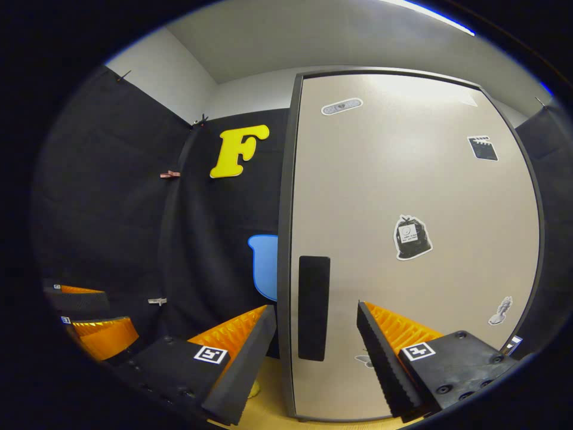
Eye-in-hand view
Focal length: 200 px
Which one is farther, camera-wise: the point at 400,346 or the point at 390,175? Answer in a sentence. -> The point at 390,175 lies farther out.
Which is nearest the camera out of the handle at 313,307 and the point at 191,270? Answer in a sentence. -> I'd say the handle at 313,307.
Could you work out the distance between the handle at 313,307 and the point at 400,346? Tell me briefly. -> Just about 141mm.
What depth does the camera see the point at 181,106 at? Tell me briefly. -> About 852mm from the camera.
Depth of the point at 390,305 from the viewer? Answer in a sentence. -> The camera is 162mm from the point at 390,305.
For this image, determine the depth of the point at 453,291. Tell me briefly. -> About 136mm from the camera.
